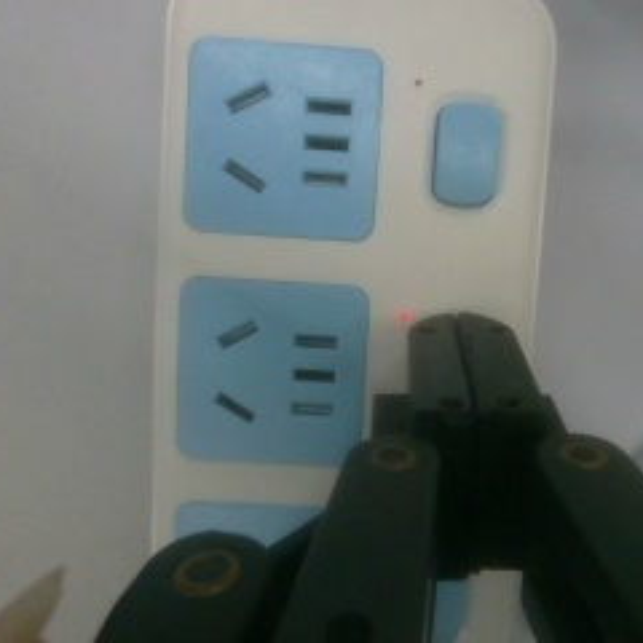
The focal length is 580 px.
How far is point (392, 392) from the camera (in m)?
0.109
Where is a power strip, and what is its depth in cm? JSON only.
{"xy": [360, 108], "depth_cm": 10.4}
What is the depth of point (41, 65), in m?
0.128
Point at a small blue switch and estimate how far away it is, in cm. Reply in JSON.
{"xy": [470, 121], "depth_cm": 10.5}
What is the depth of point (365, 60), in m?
0.104
